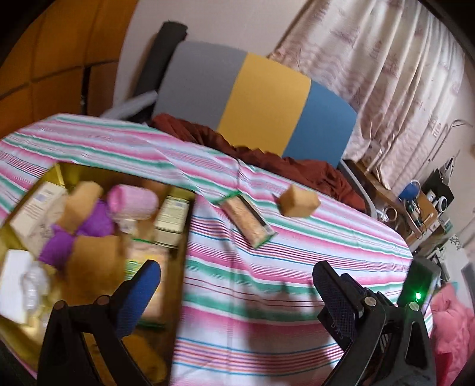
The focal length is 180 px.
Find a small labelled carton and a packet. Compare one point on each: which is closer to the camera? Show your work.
Small labelled carton: at (172, 220), depth ~ 21.3 cm
Packet: at (248, 222), depth ~ 28.8 cm
Comparison: 21.3 < 28.8
Answer: small labelled carton
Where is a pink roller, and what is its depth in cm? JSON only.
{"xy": [134, 202], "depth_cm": 20.4}
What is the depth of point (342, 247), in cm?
37.4
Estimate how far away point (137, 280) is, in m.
0.079
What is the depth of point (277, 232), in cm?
32.2
